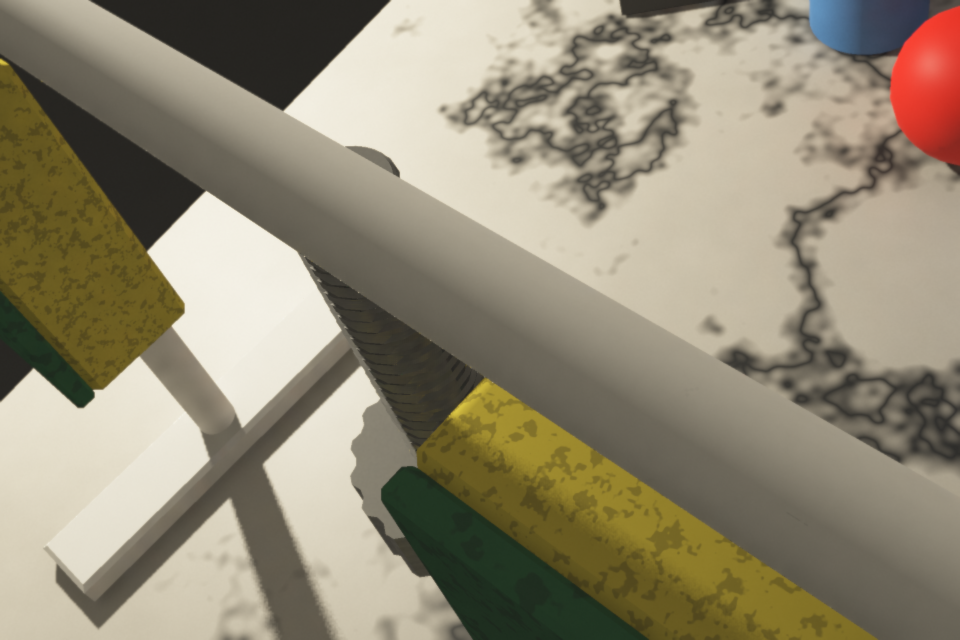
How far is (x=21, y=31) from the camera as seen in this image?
188 millimetres

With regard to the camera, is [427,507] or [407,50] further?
[407,50]

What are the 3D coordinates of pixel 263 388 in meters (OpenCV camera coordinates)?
(-0.086, 0.027, 0.464)

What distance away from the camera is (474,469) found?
0.489ft

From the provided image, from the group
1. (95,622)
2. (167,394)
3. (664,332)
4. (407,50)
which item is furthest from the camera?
(407,50)

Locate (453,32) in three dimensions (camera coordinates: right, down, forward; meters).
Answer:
(-0.013, -0.144, 0.583)

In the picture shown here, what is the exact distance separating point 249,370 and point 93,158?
1262mm

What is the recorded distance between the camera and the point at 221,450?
45.1cm

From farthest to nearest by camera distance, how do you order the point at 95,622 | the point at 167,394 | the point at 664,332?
the point at 167,394
the point at 95,622
the point at 664,332

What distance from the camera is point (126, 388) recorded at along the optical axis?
0.496 meters

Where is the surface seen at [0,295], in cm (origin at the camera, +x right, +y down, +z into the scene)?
(-11.3, -0.6, 27.4)

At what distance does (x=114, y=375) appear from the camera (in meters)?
0.311

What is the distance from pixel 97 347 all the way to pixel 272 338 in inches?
6.91

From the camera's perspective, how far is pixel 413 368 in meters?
0.200

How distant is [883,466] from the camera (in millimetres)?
111

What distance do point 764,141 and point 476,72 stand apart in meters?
0.147

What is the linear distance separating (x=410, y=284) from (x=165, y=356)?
295 mm

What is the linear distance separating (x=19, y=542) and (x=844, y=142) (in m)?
0.373

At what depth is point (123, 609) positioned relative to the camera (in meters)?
0.433

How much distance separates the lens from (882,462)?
11.1 cm

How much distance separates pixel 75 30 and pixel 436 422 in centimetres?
9.1

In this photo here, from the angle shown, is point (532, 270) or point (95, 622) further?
point (95, 622)

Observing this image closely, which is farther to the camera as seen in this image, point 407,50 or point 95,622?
point 407,50
